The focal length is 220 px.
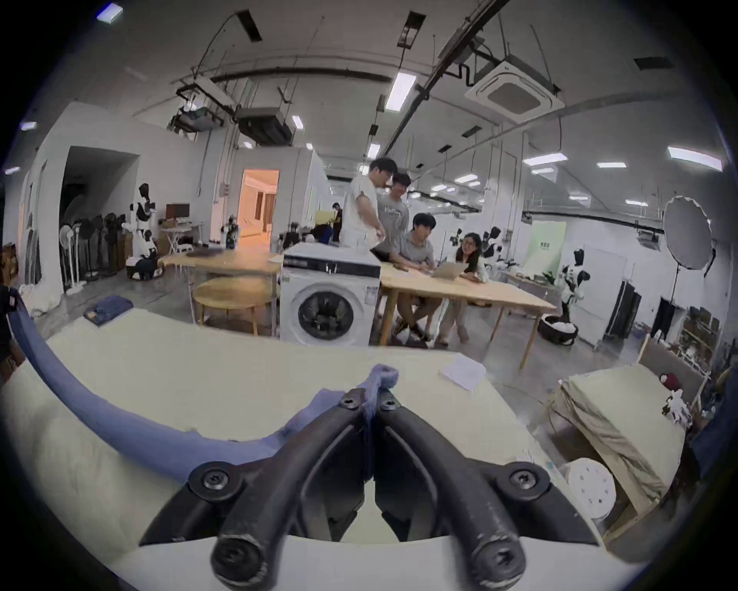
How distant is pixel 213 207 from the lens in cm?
447.7

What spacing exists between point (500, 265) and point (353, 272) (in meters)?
3.412

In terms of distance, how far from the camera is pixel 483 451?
42.7cm

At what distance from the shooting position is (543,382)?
1.638 meters

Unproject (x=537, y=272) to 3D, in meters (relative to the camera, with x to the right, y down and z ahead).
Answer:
(3.574, -0.482, 3.720)

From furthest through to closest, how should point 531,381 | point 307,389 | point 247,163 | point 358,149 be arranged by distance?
point 358,149 > point 247,163 > point 531,381 > point 307,389

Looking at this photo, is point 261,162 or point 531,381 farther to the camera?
point 261,162

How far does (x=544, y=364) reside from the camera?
1.992m

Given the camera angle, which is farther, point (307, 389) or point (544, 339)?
point (544, 339)

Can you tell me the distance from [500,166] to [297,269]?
6632mm

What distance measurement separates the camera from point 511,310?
378.2 centimetres

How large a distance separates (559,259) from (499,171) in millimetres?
3350

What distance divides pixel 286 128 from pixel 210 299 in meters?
5.306

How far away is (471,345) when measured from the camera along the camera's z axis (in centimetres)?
227.7

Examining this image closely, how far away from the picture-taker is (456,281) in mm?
1731

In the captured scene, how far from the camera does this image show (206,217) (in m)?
4.422

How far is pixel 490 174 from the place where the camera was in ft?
17.358

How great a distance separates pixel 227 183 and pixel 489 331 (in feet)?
22.885

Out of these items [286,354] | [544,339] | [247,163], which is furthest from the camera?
[247,163]

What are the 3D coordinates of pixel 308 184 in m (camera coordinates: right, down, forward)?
(-1.696, -3.121, 5.512)

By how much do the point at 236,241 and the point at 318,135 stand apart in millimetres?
6068

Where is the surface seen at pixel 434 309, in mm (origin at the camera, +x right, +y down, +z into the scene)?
(639, 134, 2072)

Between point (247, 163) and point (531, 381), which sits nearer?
point (531, 381)
